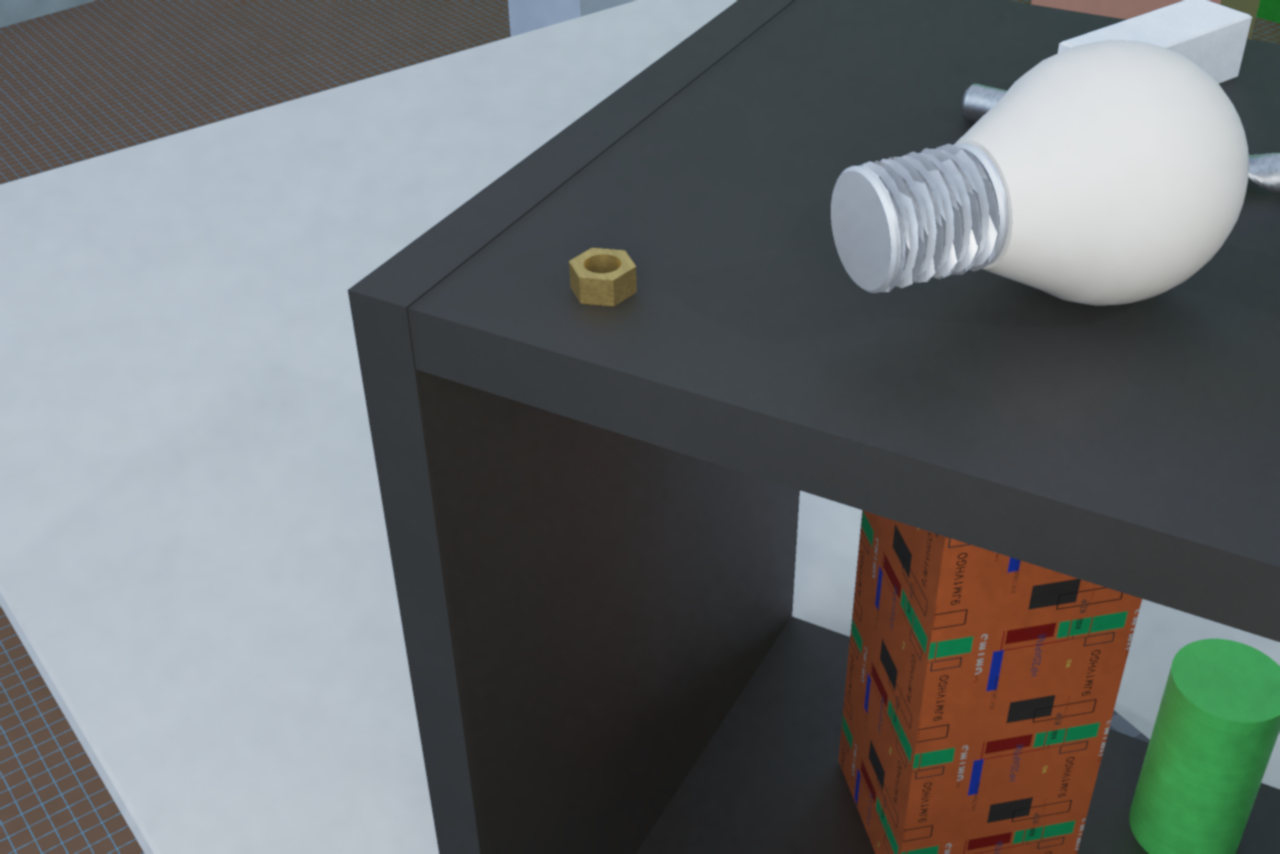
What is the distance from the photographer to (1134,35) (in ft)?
1.25

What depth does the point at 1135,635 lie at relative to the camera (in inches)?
25.98

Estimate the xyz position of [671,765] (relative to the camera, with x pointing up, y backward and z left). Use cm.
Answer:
(-13.1, -55.8, -1.2)

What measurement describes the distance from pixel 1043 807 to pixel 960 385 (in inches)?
11.11

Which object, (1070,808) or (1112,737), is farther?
(1112,737)

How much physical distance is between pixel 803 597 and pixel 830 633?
4.5 cm

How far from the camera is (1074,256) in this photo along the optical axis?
11.07 inches

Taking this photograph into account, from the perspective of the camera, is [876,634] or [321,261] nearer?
[876,634]

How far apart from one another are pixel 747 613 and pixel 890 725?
0.10 metres

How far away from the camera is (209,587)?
0.70 meters

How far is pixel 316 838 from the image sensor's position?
0.58 meters

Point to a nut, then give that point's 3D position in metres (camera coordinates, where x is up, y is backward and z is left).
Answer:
(602, 277), at (0.032, -0.308, 0.008)

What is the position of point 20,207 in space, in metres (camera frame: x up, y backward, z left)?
(0.155, -1.018, 0.437)

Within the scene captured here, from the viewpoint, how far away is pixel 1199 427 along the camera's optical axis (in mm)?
273

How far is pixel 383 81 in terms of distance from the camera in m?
1.19

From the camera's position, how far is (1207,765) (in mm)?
505

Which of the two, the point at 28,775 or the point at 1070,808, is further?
the point at 28,775

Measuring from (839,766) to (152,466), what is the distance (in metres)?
0.41
